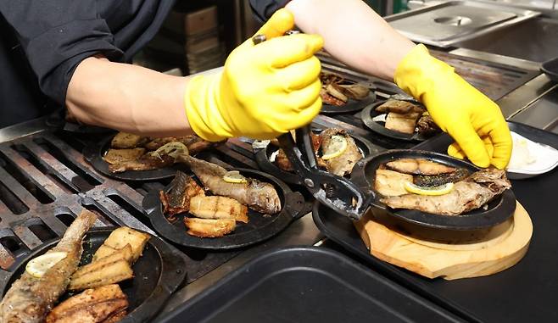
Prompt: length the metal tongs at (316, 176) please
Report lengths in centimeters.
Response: Estimated 23.2 centimeters.

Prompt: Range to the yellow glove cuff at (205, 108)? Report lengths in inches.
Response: About 36.4 inches.

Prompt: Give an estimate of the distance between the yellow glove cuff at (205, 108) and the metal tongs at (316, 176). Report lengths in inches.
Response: About 6.0 inches.

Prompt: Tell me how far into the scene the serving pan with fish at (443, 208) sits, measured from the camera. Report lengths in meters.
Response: About 0.931 meters.

